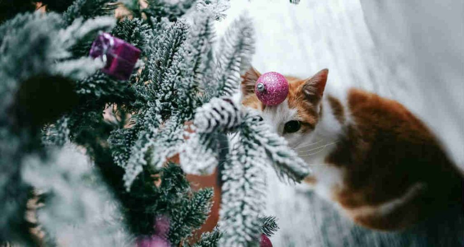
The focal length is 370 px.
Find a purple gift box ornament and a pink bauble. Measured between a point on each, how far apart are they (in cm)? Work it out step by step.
Purple gift box ornament: pixel (115, 55), depth ≈ 33.0 cm
Pink bauble: pixel (272, 88), depth ≈ 49.8 cm
Gap in the image plane ≈ 15.7 cm
Depth gap = 49.8 − 33.0 = 16.8 cm
Distance = √(gap in the image plane² + depth gap²) = √(15.7² + 16.8²) = 23.0 cm
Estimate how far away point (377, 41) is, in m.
0.71
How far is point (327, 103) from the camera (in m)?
0.71
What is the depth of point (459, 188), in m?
0.65
